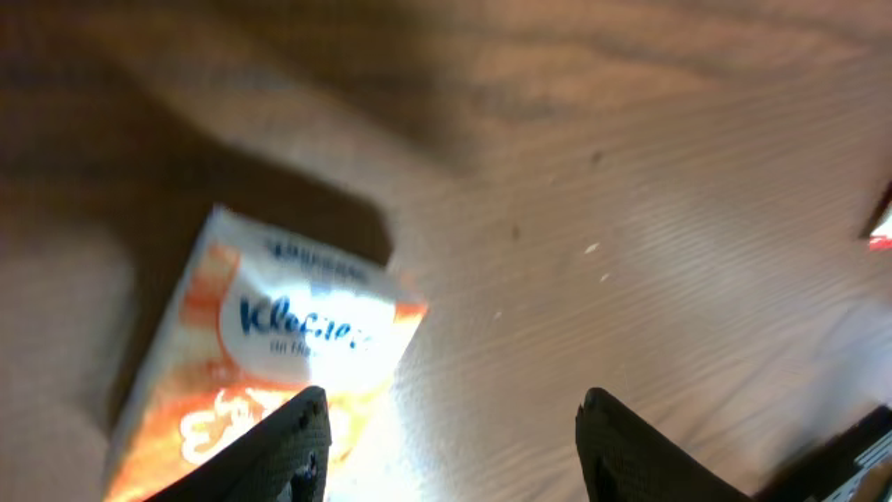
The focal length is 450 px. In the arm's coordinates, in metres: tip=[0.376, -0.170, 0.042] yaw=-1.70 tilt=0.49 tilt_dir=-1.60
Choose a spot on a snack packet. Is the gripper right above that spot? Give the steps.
Snack packet: pixel (289, 315)
Going straight down, the gripper lands at: (396, 344)
Offset right in the image ≈ -0.024 m
Offset up in the image ≈ 0.015 m
Image right, in the arm's axes = (cos(yaw), sin(yaw)) = (cos(-1.70), sin(-1.70)) = (-0.129, -0.992)
Image up, in the arm's axes = (-sin(yaw), cos(yaw)) = (0.992, -0.129)
Move = offset right * image right + offset up * image up = -0.024 * (-0.129, -0.992) + 0.015 * (0.992, -0.129) = (0.018, 0.022) m
Goal = tip + move = (0.376, -0.170) + (0.018, 0.022) = (0.394, -0.148) m
Length of the move = sqrt(0.018^2 + 0.022^2) = 0.028 m
Lined up (within 0.02 m)? 0.028 >= 0.02, so no
